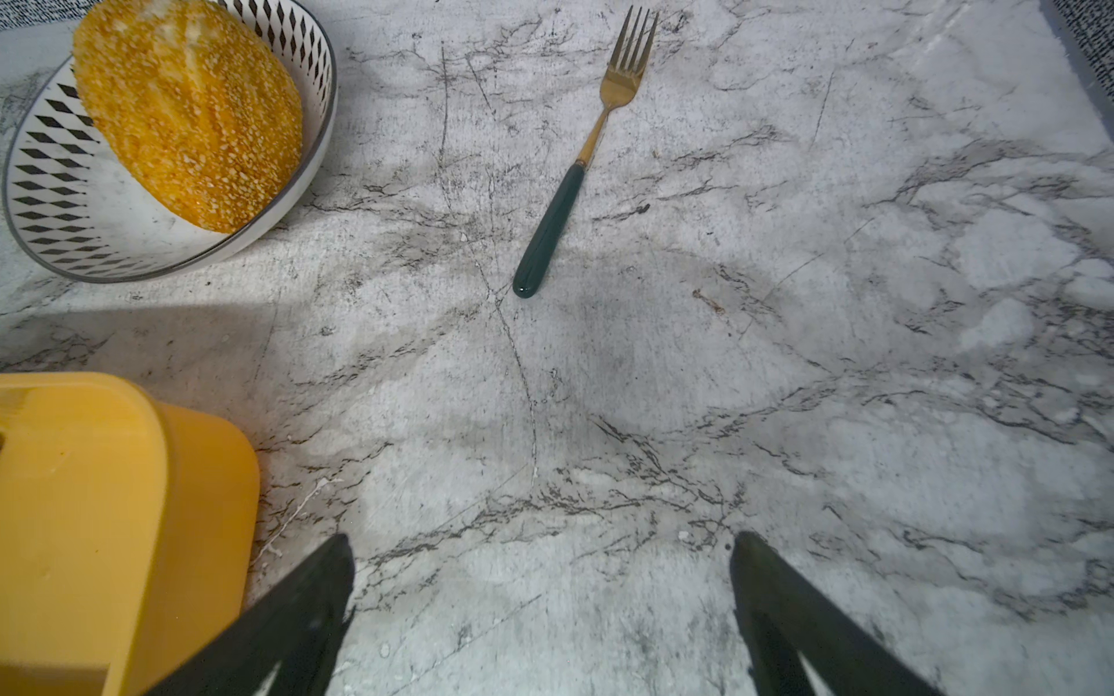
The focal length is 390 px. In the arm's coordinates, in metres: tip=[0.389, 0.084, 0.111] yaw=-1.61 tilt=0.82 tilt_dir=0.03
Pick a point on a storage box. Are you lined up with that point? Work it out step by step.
Storage box: pixel (90, 512)
Where the gripper would land if lowered straight down: (562, 528)
Gap right in the image ≈ -0.248 m
Gap up in the image ≈ 0.004 m
Image right, in the arm's axes = (cos(yaw), sin(yaw)) = (cos(-1.61), sin(-1.61)) = (-0.039, -0.999)
Image up, in the arm's axes = (-sin(yaw), cos(yaw)) = (0.999, -0.039)
Move = gap right × image right + gap up × image up = -0.248 × (-0.039, -0.999) + 0.004 × (0.999, -0.039) = (0.014, 0.248) m
Target = tip + move = (0.389, 0.084) + (0.014, 0.248) = (0.403, 0.332) m
Length of the move = √(0.014² + 0.248²) = 0.248 m
Lined up (within 0.02 m)? 0.248 ≥ 0.02, so no
